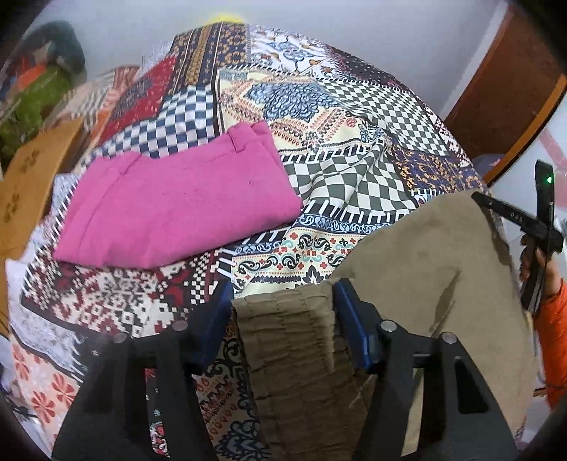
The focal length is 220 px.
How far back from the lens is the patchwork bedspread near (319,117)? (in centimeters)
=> 24.2 centimeters
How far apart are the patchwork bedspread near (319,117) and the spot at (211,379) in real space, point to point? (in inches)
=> 11.0 inches
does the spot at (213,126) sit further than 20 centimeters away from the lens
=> Yep
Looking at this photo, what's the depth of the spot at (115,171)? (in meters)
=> 0.197 meters
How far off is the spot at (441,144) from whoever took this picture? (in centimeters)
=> 33.4 centimeters
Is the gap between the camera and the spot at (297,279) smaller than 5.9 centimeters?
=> Nope
